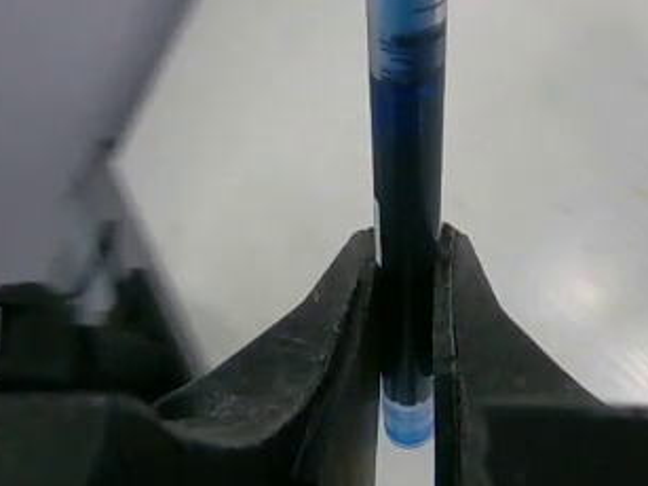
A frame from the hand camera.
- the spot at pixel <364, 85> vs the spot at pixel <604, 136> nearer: spot at pixel <604, 136>
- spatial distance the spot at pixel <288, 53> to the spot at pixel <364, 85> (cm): 11
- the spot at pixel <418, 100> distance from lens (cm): 10
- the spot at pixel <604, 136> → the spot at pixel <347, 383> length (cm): 36
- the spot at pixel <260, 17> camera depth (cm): 71
